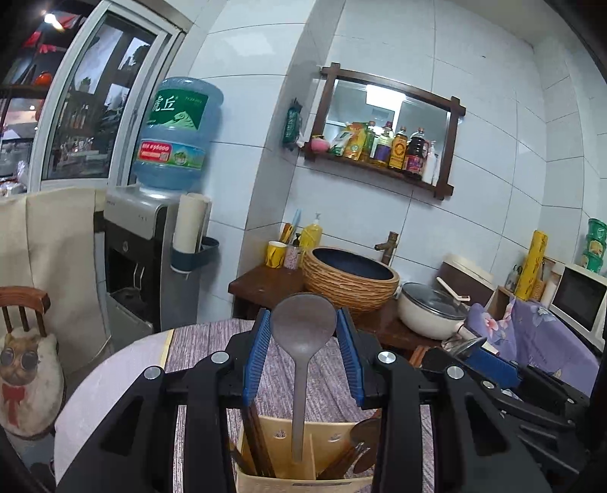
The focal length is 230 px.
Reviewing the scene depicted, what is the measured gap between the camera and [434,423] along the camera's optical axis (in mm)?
53

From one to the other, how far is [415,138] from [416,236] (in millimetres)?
463

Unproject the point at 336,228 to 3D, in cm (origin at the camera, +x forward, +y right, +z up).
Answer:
(111.3, 15.7, 12.5)

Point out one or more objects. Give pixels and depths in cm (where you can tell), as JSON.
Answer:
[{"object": "beige divided utensil holder", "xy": [276, 435], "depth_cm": 18.6}, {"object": "water dispenser", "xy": [151, 258]}, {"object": "grey spoon", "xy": [299, 394], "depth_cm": 10.3}]

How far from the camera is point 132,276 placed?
0.643m

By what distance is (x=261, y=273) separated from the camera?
933 millimetres

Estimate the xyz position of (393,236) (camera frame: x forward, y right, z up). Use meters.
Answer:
(0.977, 0.398, 0.080)

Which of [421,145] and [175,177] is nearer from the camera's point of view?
[175,177]

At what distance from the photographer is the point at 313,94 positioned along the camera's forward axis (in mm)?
973

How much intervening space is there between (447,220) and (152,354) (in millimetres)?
1242

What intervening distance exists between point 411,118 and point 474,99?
45.2 cm

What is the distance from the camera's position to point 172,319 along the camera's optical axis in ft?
2.414

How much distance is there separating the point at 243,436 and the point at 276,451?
0.225ft

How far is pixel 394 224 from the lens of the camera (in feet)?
3.443

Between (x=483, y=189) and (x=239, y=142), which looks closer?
(x=239, y=142)

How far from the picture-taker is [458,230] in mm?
980

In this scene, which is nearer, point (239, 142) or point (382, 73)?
point (239, 142)

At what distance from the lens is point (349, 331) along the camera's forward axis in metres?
0.094
